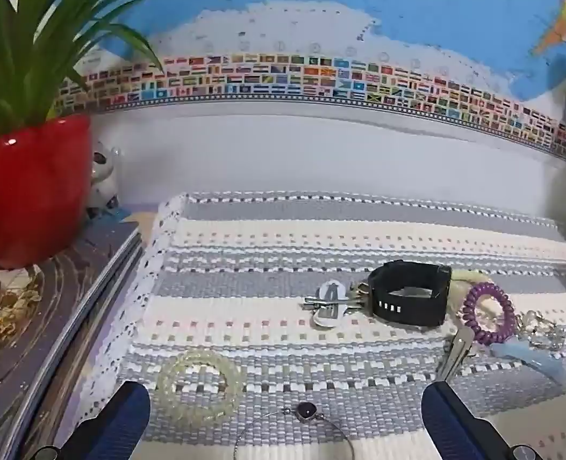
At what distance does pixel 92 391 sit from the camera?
16.2 centimetres

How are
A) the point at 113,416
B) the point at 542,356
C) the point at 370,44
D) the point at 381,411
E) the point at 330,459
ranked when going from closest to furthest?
1. the point at 113,416
2. the point at 330,459
3. the point at 381,411
4. the point at 542,356
5. the point at 370,44

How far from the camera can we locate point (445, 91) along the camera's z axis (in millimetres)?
366

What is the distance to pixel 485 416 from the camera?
0.498 ft

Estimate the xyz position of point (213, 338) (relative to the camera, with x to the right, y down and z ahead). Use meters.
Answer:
(-0.048, 0.072, 0.211)

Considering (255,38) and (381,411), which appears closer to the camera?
(381,411)

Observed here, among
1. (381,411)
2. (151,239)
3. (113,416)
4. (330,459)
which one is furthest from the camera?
(151,239)

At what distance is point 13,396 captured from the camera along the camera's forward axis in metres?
0.11

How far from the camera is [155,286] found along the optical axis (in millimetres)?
258

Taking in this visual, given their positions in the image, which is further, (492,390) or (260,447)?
(492,390)

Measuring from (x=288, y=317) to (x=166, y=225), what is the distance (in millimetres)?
178

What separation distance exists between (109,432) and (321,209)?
13.02 inches

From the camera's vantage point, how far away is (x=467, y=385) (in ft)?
0.57

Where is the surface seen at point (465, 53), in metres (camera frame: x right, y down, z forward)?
(0.231, -0.242, 0.340)

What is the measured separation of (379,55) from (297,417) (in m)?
0.38

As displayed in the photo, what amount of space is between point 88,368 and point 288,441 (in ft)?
0.46

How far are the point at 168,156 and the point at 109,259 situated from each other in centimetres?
20.1

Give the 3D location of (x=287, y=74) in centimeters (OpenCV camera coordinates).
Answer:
(0.5, -18.5, 36.3)

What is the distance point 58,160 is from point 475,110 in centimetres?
47.2

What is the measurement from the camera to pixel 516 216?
0.42 m

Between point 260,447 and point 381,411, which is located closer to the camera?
point 260,447

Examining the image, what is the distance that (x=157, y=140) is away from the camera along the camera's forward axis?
0.40 m

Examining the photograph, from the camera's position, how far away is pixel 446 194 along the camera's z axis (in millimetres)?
429
